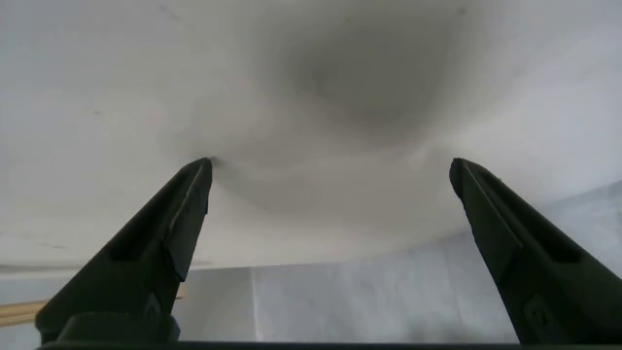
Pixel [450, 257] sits 64.5 cm from the camera.
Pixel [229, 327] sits 81.0 cm from the camera.
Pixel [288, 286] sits 89.2 cm from the camera.
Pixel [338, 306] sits 78.5 cm from the camera.
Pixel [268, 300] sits 91.1 cm from the camera.
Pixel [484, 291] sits 59.8 cm from the camera.
